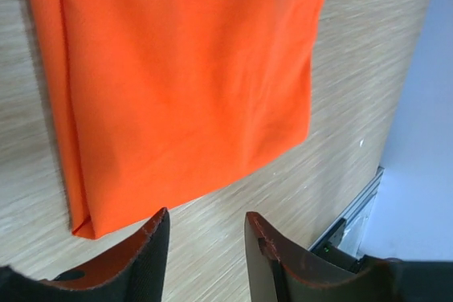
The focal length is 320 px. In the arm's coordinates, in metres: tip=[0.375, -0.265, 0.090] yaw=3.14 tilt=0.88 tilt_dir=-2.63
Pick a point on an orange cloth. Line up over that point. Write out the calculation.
Orange cloth: pixel (178, 79)
Spot straight below the gripper: (138, 176)
Gap right in the picture ≈ 0.034 m
Gap up in the picture ≈ 0.050 m
Picture right, in the arm's axes = (cos(yaw), sin(yaw)) = (cos(3.14), sin(3.14)) = (-1.000, 0.002)
Picture up, in the arm's axes = (-sin(yaw), cos(yaw)) = (-0.002, -1.000)
Move = gap right × picture right + gap up × picture up = 0.034 × (-1.000, 0.002) + 0.050 × (-0.002, -1.000) = (-0.034, -0.050) m
Goal = tip + move = (0.375, -0.265) + (-0.034, -0.050) = (0.341, -0.315) m
Length of the move = √((-0.034)² + (-0.050)²) = 0.060 m
Already lined up (within 0.02 m)? 0.060 ≥ 0.02, so no
